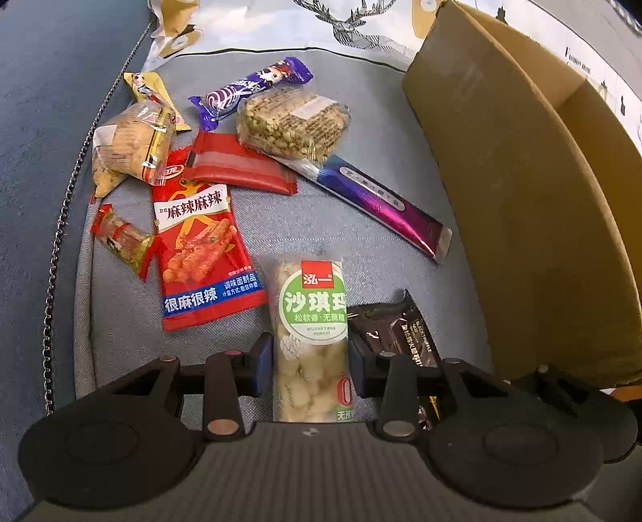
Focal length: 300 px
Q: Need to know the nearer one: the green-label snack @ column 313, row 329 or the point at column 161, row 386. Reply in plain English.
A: The point at column 161, row 386 is in front.
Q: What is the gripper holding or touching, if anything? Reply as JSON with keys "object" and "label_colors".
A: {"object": "clear snack packet", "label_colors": ["green", "white", "red"]}
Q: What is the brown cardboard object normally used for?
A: Storing or shipping things
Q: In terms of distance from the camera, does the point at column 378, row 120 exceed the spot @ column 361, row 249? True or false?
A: true
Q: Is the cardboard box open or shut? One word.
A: Open
